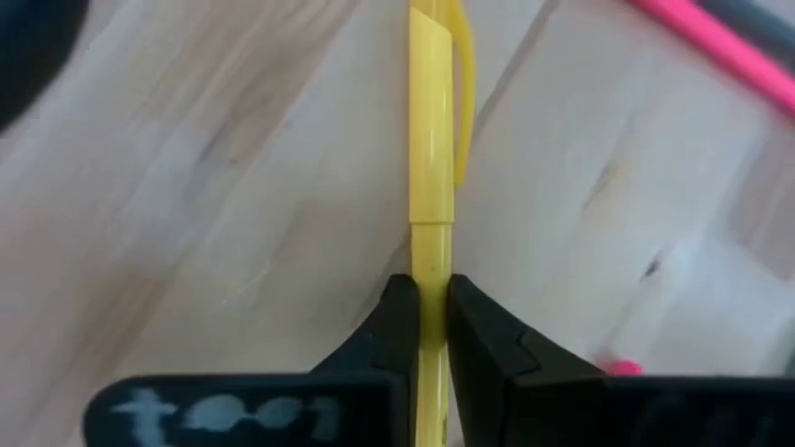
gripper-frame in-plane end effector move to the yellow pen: Left by 0 cm, up by 2 cm
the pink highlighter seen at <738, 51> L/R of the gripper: Right
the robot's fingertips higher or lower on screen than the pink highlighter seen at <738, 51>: Lower
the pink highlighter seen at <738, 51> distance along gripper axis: 5 cm
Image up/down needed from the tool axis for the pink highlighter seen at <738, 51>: Up
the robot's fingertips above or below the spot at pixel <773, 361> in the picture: Above
